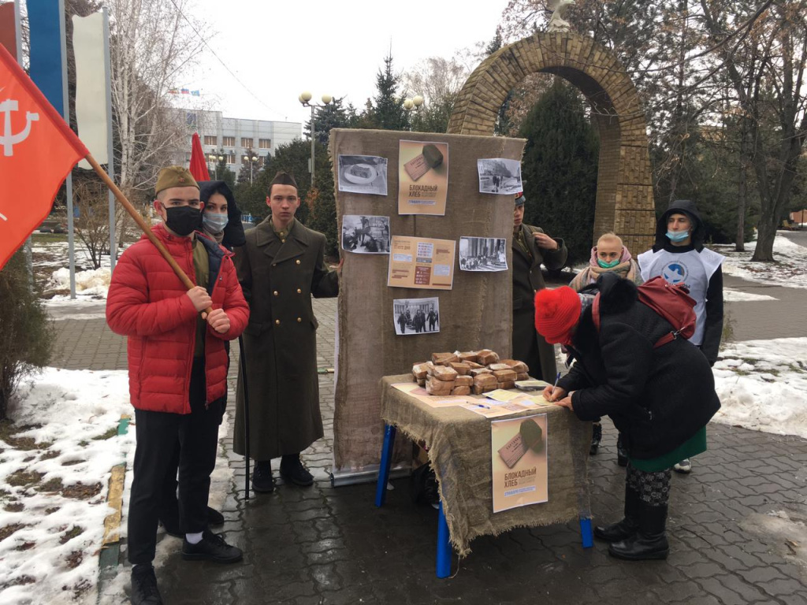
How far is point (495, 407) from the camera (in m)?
2.953
